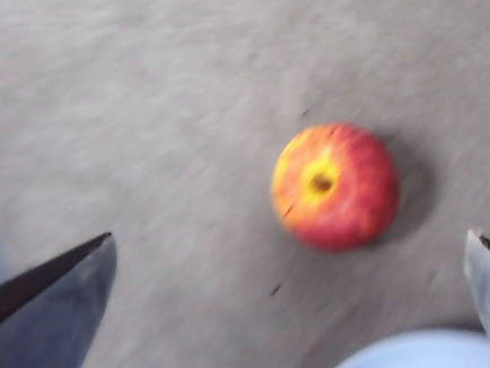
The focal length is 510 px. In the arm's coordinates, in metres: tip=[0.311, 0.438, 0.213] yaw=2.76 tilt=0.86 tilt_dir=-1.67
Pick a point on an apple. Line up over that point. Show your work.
Apple: pixel (335, 184)
Spot straight below the gripper: (396, 329)
Gap right in the image ≈ -0.021 m
Gap up in the image ≈ 0.072 m
Image right, in the arm's axes = (cos(yaw), sin(yaw)) = (cos(2.76), sin(2.76)) = (-0.928, 0.372)
Image up, in the arm's axes = (-sin(yaw), cos(yaw)) = (-0.372, -0.928)
Move = gap right · image right + gap up · image up = -0.021 · (-0.928, 0.372) + 0.072 · (-0.372, -0.928) = (-0.007, -0.075) m
Target = tip + move = (0.311, 0.438) + (-0.007, -0.075) = (0.304, 0.363) m
Length of the move = √((-0.007)² + (-0.075)²) = 0.075 m
Already lined up (within 0.02 m)? 0.075 ≥ 0.02, so no
